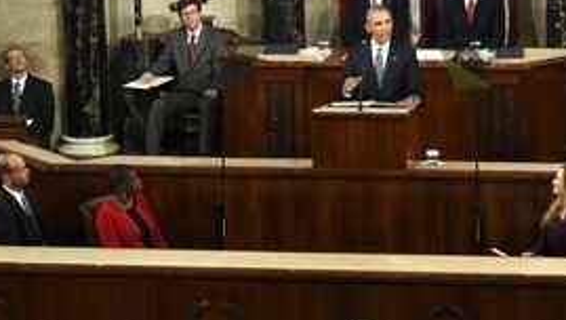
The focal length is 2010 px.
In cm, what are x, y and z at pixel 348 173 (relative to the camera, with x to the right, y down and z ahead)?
(42, 9, 1309)

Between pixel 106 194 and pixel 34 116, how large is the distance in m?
3.95

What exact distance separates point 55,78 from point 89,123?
0.52 m

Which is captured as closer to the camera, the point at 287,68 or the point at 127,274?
the point at 127,274

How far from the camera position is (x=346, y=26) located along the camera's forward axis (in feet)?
55.8

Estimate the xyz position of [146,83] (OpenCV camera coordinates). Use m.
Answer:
(-1.11, -0.63, 16.50)

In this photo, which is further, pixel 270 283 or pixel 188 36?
pixel 188 36

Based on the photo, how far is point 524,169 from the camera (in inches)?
514

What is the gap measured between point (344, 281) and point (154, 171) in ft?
7.98

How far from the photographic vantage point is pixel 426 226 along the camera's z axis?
13071mm

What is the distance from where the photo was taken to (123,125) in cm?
1813

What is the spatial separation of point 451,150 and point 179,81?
8.58 feet

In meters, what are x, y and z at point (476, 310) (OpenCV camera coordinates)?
(1.09, 0.85, 11.32)

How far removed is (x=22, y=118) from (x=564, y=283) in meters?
6.11

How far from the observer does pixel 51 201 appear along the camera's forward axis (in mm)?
13768

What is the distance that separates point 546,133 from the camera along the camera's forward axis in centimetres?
1578

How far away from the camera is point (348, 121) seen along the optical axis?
517 inches

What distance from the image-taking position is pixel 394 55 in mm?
14289

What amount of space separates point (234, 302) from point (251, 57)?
2.76m

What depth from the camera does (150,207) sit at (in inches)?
529
